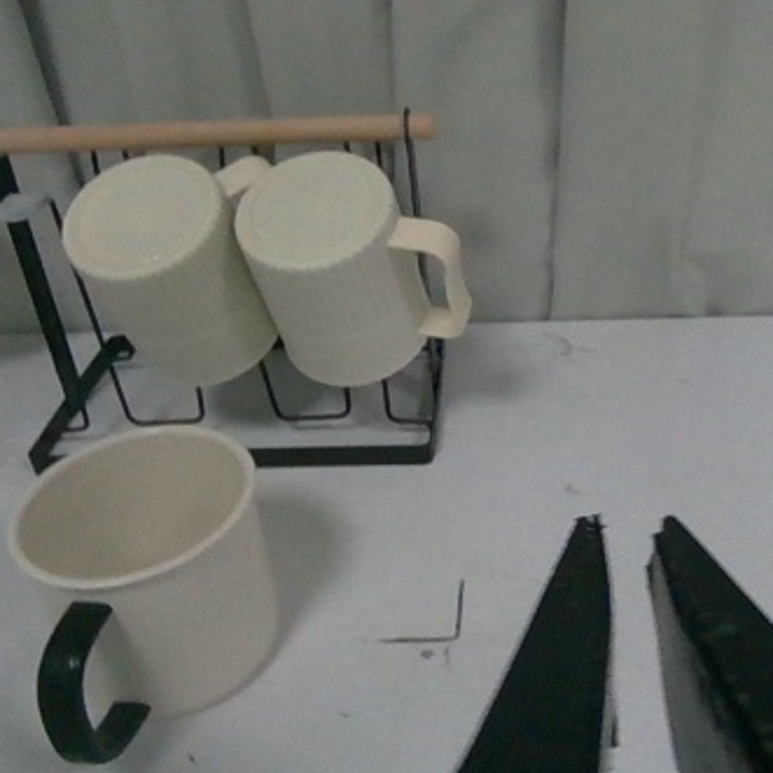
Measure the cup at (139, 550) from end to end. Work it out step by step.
Physical size ≈ 11.5 cm
Edge pixels: (119, 438), (169, 713)
Size in pixels = √((169 - 119)² + (713 - 438)²) = 280 px
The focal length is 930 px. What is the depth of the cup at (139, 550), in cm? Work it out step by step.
Distance = focal length · physical size / size in pixels = 930 · 11.5 / 280 = 38.2 cm
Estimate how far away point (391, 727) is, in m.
0.37
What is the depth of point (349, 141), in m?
0.49
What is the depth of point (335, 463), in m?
0.52
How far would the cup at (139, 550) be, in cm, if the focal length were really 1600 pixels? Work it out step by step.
Distance = focal length · physical size / size in pixels = 1600 · 11.5 / 280 = 65.7 cm
